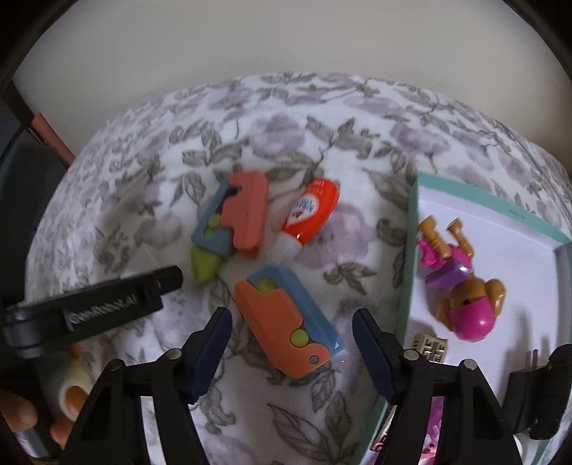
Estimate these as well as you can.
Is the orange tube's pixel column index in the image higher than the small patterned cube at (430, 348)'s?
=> No
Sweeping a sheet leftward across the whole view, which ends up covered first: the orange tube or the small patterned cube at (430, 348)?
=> The small patterned cube
